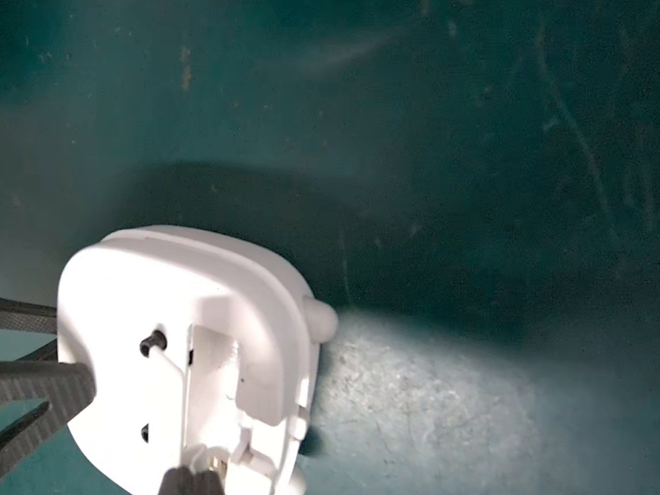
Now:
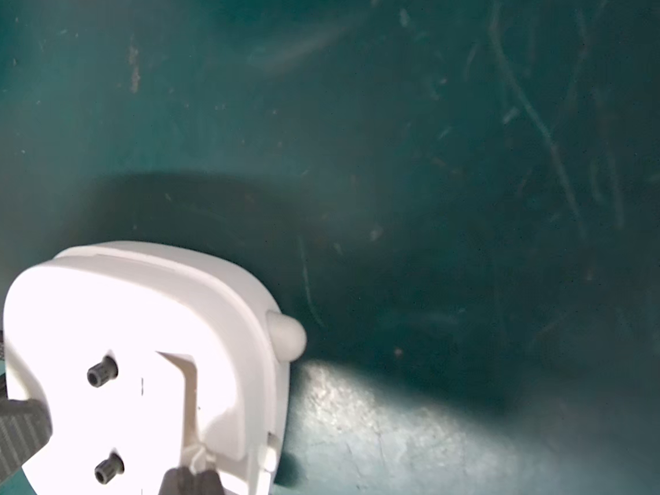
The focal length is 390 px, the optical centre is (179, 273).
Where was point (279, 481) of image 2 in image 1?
[307, 453]
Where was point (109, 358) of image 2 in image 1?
[158, 332]
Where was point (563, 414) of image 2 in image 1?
[585, 401]
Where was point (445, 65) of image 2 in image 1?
[489, 74]
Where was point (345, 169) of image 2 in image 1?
[387, 168]
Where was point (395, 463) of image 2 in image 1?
[423, 441]
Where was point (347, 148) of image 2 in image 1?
[391, 149]
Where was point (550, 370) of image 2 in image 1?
[574, 360]
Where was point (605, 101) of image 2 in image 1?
[642, 113]
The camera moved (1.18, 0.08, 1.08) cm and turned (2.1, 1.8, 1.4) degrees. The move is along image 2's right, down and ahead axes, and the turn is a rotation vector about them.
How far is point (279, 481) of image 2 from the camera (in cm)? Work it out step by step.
Same point in image 1: (307, 453)
Lens distortion: small, but non-square pixels can throw off triangulation
Depth ≈ 13.8 cm
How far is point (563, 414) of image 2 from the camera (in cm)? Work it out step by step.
Same point in image 1: (585, 401)
Lens distortion: small, but non-square pixels can throw off triangulation
Depth ≈ 9.6 cm
